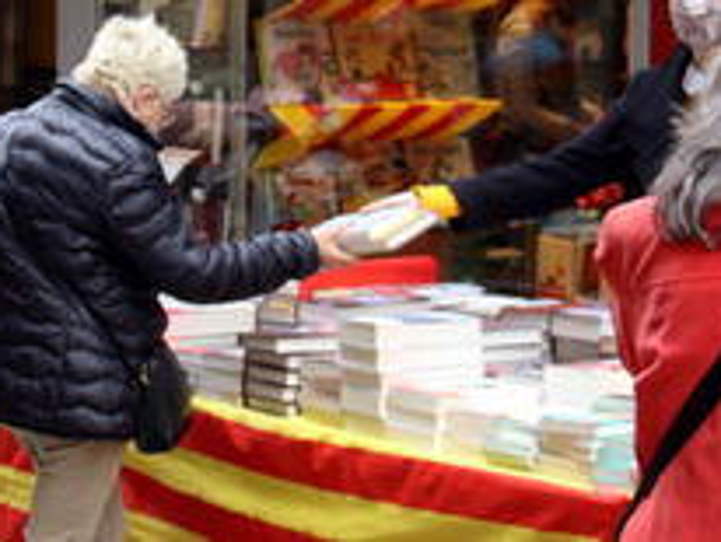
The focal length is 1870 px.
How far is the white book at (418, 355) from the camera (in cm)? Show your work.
Edges: (339, 357), (482, 357)
Actual span ≈ 25.9 cm
Span in the image = 482 - 339 = 143 px
Depth = focal length · actual span / span in the image = 1870 · 25.9 / 143 = 338.7 cm
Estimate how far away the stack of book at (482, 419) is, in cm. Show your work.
Edges: (442, 418), (538, 418)
Actual span ≈ 16.3 cm
Span in the image = 538 - 442 = 96 px
Depth = focal length · actual span / span in the image = 1870 · 16.3 / 96 = 317.5 cm
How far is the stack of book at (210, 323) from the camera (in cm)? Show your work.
Edges: (167, 320), (256, 322)
Actual span ≈ 18.5 cm
Span in the image = √((256 - 167)² + (322 - 320)²) = 89 px
Depth = focal length · actual span / span in the image = 1870 · 18.5 / 89 = 388.7 cm
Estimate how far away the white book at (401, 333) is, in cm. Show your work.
Edges: (337, 332), (481, 327)
Actual span ≈ 26.0 cm
Span in the image = √((481 - 337)² + (332 - 327)²) = 144 px
Depth = focal length · actual span / span in the image = 1870 · 26.0 / 144 = 337.6 cm
